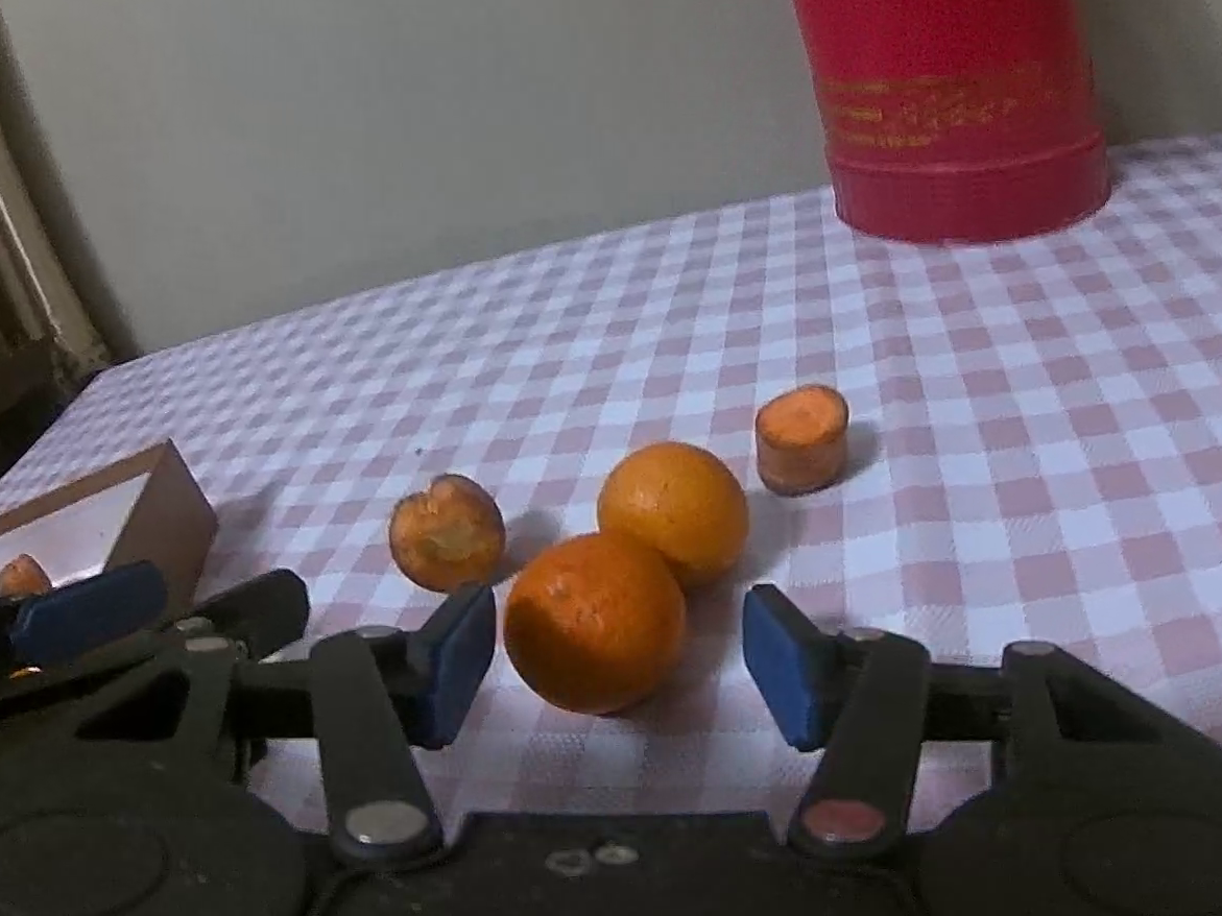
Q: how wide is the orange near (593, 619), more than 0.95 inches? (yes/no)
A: yes
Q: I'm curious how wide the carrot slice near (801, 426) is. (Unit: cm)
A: 2.5
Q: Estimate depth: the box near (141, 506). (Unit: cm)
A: 25.3
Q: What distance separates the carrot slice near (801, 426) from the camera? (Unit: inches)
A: 8.4
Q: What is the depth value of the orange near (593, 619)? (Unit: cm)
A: 15.4
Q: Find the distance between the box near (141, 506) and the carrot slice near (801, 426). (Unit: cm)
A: 23.6
